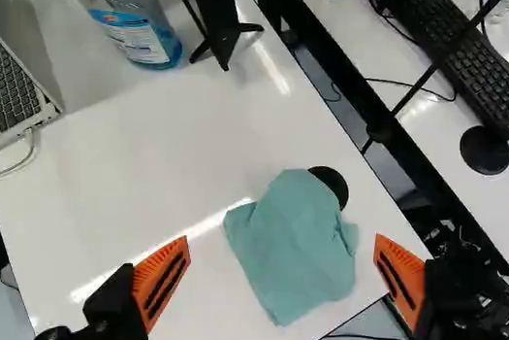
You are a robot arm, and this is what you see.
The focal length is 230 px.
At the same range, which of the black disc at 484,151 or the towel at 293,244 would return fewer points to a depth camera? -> The black disc.
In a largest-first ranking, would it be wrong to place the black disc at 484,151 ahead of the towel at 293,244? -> Yes.
